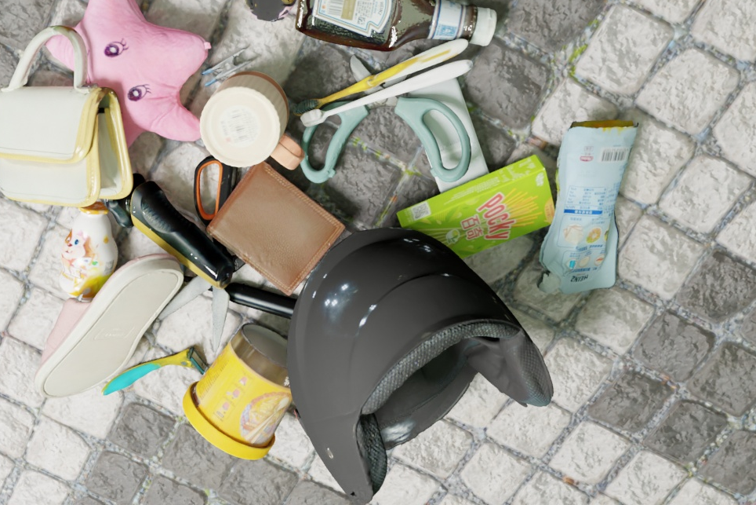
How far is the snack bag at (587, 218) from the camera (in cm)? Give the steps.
Endpoints: (598, 120), (574, 293)
True size ~ 18.5 cm
Size in pixels = sqrt((598 - 574)**2 + (293 - 120)**2) = 175 px
Focal length ~ 720 px
Depth = focal length * true size / size in pixels = 720 * 18.5 / 175 = 76.1 cm
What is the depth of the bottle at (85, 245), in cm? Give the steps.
Endpoints: (95, 202), (87, 301)
True size ~ 11.2 cm
Size in pixels = sqrt((95 - 87)**2 + (301 - 202)**2) = 99 px
Depth = focal length * true size / size in pixels = 720 * 11.2 / 99 = 81.5 cm
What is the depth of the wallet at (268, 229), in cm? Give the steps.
Endpoints: (230, 193), (318, 262)
True size ~ 12.1 cm
Size in pixels = sqrt((318 - 230)**2 + (262 - 193)**2) = 112 px
Depth = focal length * true size / size in pixels = 720 * 12.1 / 112 = 77.8 cm
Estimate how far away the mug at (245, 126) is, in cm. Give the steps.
Endpoints: (199, 120), (288, 120)
True size ~ 9.0 cm
Size in pixels = 288 - 199 = 89 px
Depth = focal length * true size / size in pixels = 720 * 9.0 / 89 = 72.8 cm
